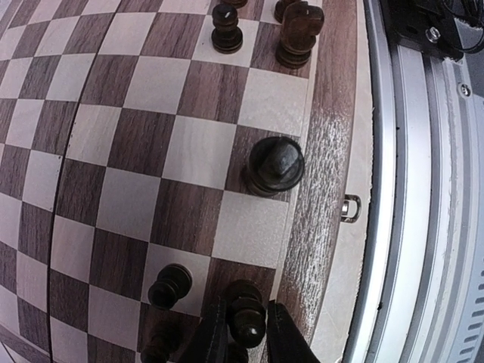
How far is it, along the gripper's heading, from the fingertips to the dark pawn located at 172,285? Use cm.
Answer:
0.6 cm.
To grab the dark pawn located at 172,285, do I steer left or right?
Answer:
Left.
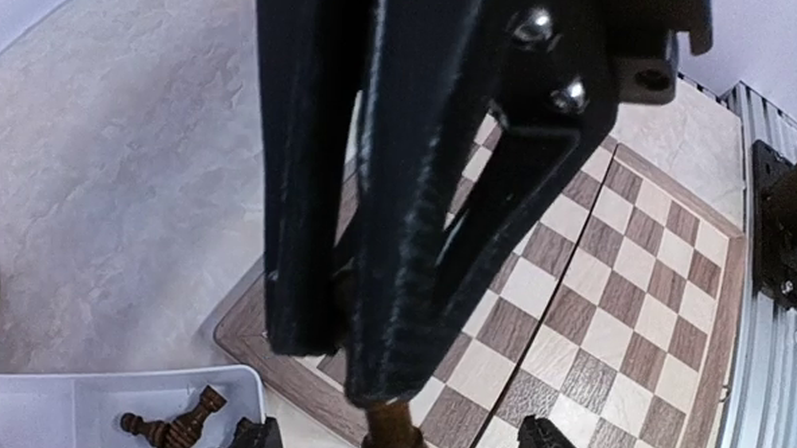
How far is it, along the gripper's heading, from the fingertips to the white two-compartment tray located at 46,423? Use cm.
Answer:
6.8 cm.
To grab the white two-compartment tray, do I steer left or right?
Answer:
Left.
